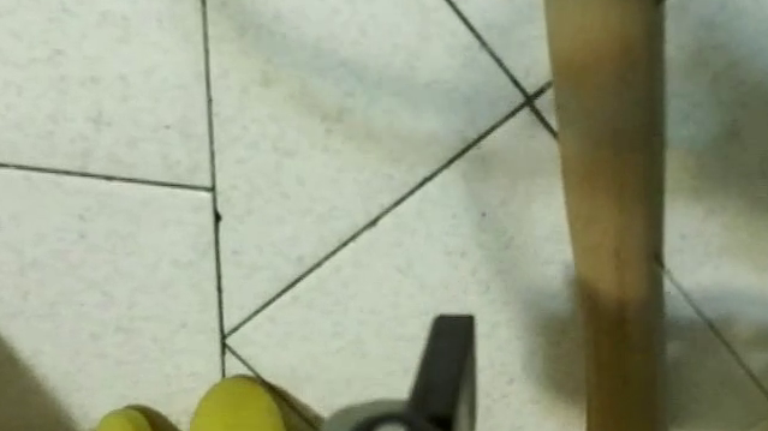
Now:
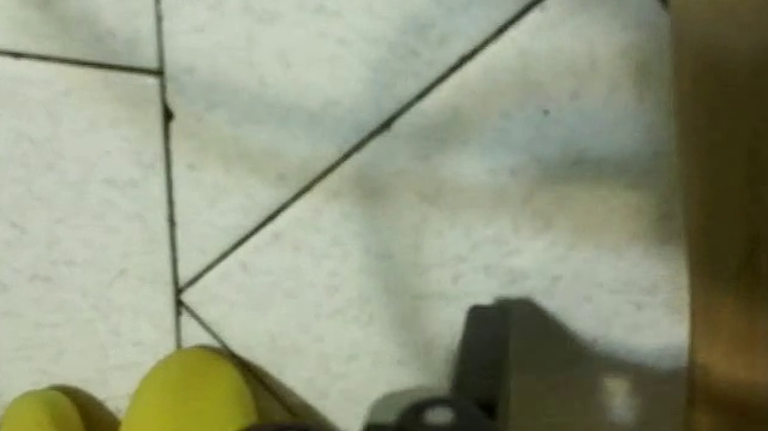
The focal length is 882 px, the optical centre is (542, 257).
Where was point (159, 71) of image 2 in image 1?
[211, 188]
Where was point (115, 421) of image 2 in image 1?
[177, 430]
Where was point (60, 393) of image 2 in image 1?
[136, 410]
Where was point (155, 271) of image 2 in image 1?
[207, 324]
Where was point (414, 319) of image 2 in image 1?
[395, 355]
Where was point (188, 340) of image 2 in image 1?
[230, 371]
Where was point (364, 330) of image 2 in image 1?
[359, 362]
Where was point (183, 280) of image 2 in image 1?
[227, 329]
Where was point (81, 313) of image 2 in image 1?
[151, 354]
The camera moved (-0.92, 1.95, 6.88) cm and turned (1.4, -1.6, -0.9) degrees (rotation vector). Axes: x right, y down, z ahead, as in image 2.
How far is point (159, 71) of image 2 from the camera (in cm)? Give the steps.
Same point in image 1: (211, 188)
Lens distortion: small
With the camera's turn undone = (211, 188) rotated by (-1.4, 1.6, 0.9) degrees = (240, 205)
Disparity in y = 205 − 71 = 134 px
Pixels from centre = 205 − 257 = -52 px
Depth = (focal length × move down − pixels from centre × move ahead) ÷ disparity = (882 × 1.95 − (-52) × 6.88) ÷ 134 = (1719.9 − (-357.76)) ÷ 134 = 2077.66 ÷ 134 = 15.5 cm
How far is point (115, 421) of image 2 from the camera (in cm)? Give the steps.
Same point in image 1: (177, 430)
Lens distortion: small
With the camera's turn undone = (177, 430) rotated by (-1.4, 1.6, 0.9) degrees = (201, 445)
Disparity in x = 201 − 115 = 86 px
Pixels from centre = 201 − 542 = -341 px
Depth = (focal length × move right − pixels from centre × move ahead) ÷ disparity = (882 × (-0.92) − (-341) × 6.88) ÷ 86 = (-811.44 − (-2346.08)) ÷ 86 = 1534.64 ÷ 86 = 17.8 cm
